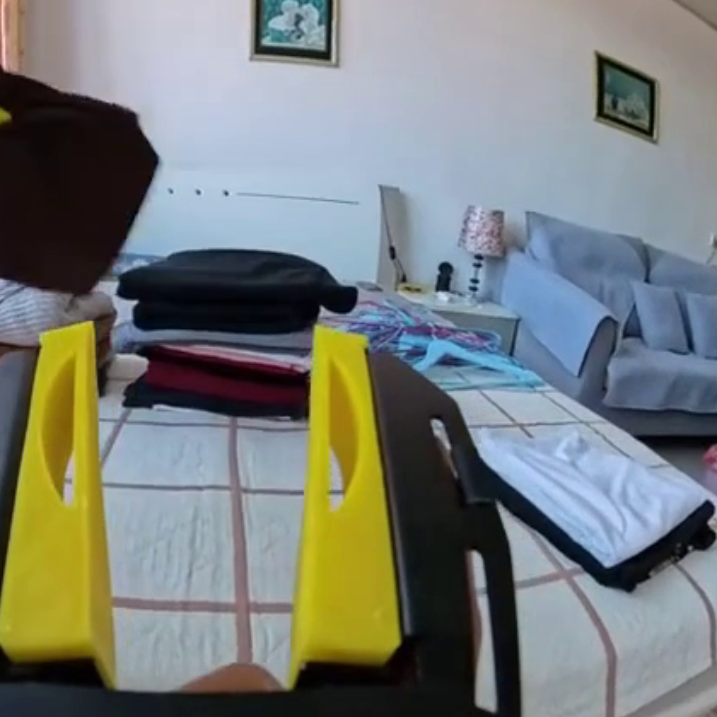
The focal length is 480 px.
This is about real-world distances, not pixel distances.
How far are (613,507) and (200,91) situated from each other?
8.642ft

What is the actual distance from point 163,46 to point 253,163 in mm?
840

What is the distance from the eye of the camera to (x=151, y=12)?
83.22 inches

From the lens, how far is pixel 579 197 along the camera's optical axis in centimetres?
307.7

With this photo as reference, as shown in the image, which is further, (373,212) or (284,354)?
(373,212)

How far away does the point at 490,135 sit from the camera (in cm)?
282.2

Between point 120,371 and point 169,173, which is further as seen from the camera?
point 169,173

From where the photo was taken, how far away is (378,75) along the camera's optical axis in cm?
256.2

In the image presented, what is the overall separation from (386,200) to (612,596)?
249.7 centimetres

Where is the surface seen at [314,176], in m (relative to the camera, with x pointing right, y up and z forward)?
(-0.200, 0.998, 2.576)

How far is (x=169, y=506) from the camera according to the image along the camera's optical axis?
533mm

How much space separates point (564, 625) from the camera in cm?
47.5

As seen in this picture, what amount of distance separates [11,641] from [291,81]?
2.876 m

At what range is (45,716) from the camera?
3.6 centimetres

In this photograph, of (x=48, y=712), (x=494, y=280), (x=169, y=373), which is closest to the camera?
(x=48, y=712)

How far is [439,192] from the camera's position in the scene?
281.7 cm

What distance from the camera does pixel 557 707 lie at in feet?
1.339

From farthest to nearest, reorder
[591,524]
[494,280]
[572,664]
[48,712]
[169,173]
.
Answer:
1. [494,280]
2. [169,173]
3. [591,524]
4. [572,664]
5. [48,712]

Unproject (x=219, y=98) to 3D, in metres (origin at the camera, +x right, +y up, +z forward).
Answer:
(-0.670, 1.435, 2.353)

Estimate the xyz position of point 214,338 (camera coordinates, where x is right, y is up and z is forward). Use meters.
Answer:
(-0.234, 0.034, 0.765)

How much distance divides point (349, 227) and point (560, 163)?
154.0 centimetres

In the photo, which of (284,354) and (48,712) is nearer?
(48,712)

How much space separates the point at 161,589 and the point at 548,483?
510mm
